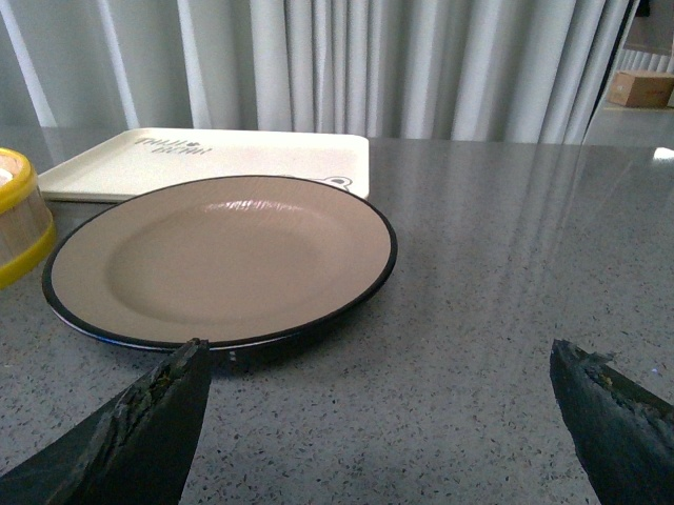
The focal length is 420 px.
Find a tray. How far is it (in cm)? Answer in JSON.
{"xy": [143, 160], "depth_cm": 58.6}
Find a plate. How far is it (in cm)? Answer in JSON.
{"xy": [246, 260], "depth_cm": 32.1}
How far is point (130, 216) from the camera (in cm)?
32.5
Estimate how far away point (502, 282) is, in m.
0.33
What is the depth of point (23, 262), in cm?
33.0
